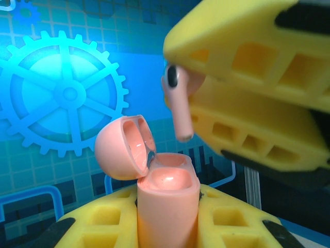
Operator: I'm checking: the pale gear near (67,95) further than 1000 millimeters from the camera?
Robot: No.
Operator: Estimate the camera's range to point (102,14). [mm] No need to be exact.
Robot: Approximately 509 millimeters.
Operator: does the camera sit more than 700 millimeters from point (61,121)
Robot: No.
